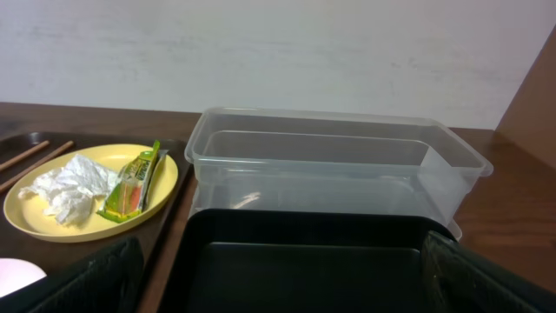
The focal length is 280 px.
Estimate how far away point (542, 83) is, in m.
0.515
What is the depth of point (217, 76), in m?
0.555
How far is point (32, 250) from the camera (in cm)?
27.7
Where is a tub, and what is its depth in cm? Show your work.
Location: (330, 165)
Opposite edges: (185, 157), (477, 180)
Apparent size = √((477 − 185)² + (180 − 157)²) = 293 px
True size ≈ 29.4 cm
Distance = focal length × true size / apparent size = 280 × 29.4 / 293 = 28.1 cm
